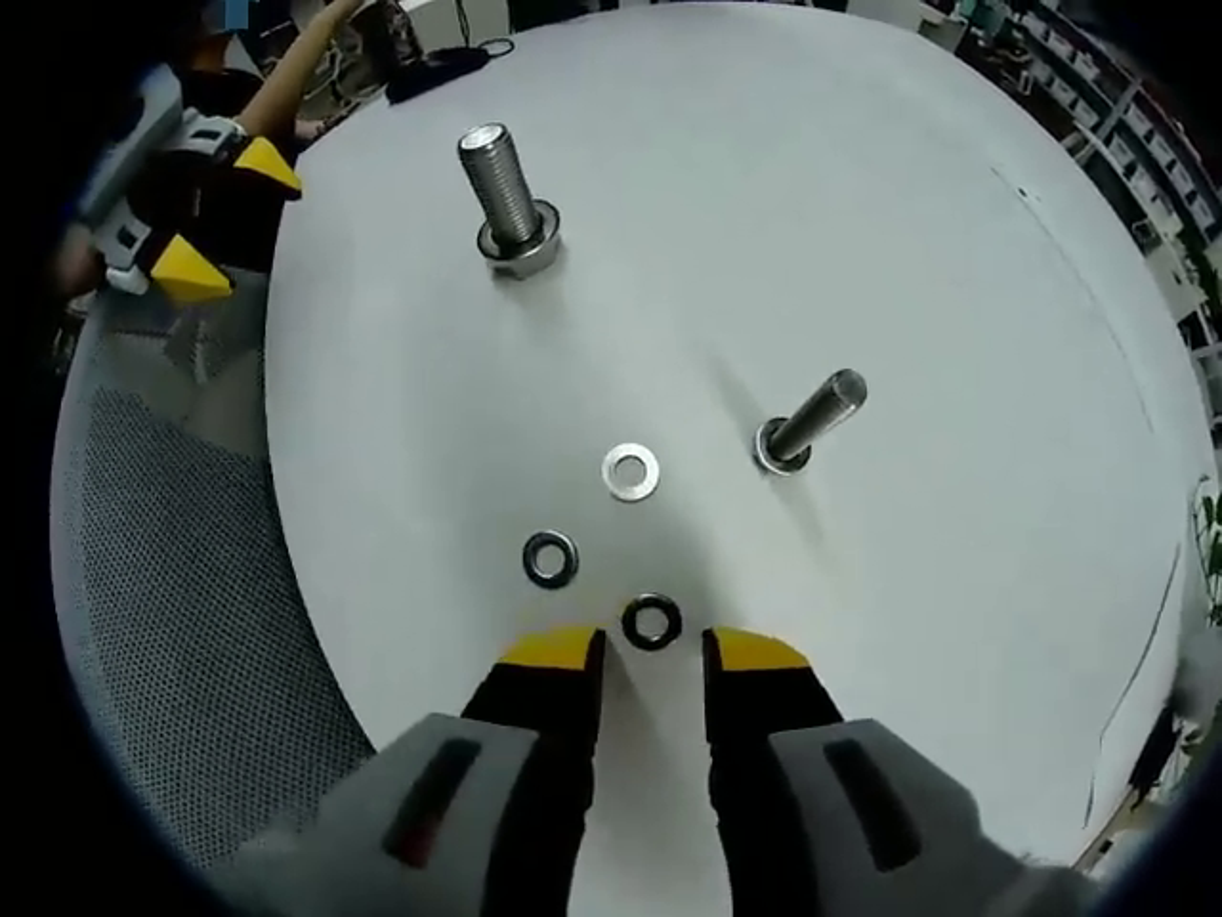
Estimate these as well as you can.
In the real world, how wide is the washer @ [631, 449] in cm? Number only.
2
depth from camera for the short metal cylinder @ [485, 148]
I need it in cm. Number only.
10
For this image, determine the depth of the washer @ [631, 449]. I need it in cm. Number only.
14
